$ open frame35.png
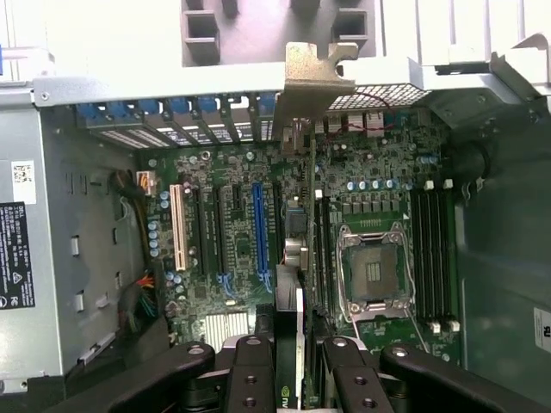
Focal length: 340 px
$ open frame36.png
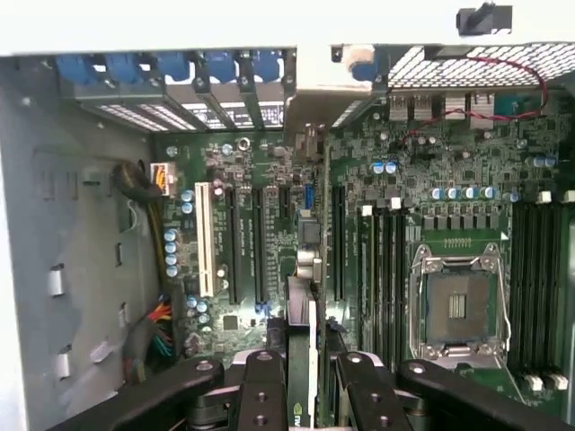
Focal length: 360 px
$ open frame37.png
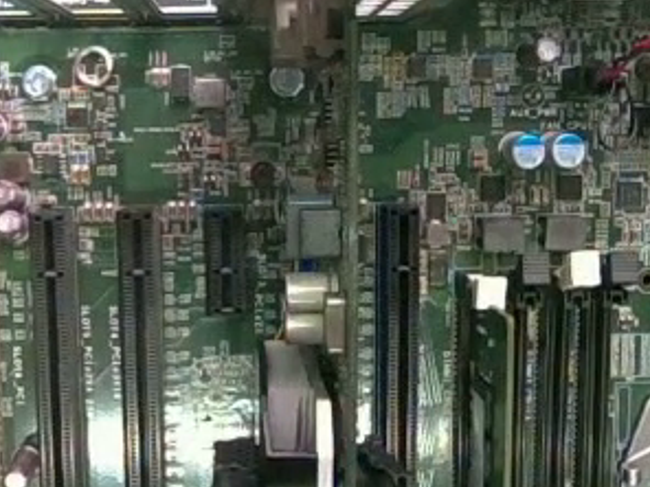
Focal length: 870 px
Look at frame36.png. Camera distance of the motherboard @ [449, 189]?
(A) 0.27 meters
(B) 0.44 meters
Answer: (A) 0.27 meters
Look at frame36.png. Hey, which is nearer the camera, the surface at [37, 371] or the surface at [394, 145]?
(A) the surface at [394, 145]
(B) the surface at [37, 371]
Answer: (B) the surface at [37, 371]
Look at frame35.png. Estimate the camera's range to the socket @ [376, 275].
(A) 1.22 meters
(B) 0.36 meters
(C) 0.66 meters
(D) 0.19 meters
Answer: (B) 0.36 meters
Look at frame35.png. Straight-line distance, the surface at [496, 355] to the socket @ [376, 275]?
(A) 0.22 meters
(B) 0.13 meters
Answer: (B) 0.13 meters
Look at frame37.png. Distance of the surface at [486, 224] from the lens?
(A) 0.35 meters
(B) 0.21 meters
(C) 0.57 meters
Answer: (B) 0.21 meters
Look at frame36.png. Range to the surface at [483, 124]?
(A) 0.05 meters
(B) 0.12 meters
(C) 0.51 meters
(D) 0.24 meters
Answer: (D) 0.24 meters
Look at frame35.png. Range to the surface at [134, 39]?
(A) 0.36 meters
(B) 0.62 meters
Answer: (A) 0.36 meters
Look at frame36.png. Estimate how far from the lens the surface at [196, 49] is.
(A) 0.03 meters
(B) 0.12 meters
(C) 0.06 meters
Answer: (B) 0.12 meters
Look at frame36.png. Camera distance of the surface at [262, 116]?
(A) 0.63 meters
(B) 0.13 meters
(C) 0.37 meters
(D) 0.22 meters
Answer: (D) 0.22 meters
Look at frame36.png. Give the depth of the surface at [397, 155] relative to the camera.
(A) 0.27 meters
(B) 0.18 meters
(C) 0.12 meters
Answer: (A) 0.27 meters
